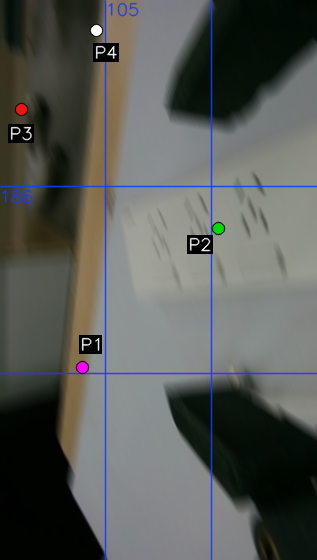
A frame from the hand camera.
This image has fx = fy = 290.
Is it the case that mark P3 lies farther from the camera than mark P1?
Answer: Yes
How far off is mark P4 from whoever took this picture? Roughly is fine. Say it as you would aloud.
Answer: One hundred thirty-one centimetres
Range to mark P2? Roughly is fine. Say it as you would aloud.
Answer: Twenty centimetres
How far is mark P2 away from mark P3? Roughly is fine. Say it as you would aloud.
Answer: One hundred thirty-one centimetres
